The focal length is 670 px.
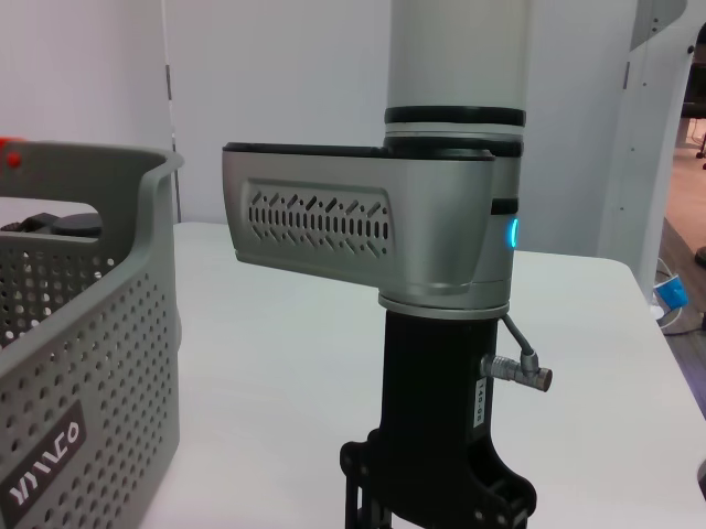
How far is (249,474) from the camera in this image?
42.3cm

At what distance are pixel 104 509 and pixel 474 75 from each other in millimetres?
258

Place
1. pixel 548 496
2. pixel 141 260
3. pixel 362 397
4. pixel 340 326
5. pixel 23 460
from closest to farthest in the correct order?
pixel 23 460
pixel 141 260
pixel 548 496
pixel 362 397
pixel 340 326

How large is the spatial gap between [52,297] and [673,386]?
47.3 centimetres

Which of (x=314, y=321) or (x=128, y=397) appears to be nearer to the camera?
(x=128, y=397)

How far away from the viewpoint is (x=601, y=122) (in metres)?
1.009

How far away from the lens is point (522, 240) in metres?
0.959

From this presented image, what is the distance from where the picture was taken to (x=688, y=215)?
10.410 ft

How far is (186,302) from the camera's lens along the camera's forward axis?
670 mm

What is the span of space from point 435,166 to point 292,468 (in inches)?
11.20

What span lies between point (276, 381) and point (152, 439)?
0.158 metres

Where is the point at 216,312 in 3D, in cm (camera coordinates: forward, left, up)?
(64.9, 12.5, -4.2)

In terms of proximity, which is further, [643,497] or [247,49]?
[247,49]

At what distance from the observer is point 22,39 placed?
612 mm

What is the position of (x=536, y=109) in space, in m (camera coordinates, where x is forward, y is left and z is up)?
(0.888, -0.250, 0.210)

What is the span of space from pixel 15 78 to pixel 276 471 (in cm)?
43.0

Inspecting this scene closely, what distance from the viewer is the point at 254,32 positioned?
0.832 meters

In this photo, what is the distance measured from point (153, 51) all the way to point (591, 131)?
62.3 cm

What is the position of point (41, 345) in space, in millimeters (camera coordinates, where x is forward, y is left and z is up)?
(249, 112, -28)

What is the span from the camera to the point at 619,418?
1.633 feet

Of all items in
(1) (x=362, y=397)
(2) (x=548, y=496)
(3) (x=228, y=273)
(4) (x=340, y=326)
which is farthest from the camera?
(3) (x=228, y=273)

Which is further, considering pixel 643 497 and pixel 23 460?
pixel 643 497

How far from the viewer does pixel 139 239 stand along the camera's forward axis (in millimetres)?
340
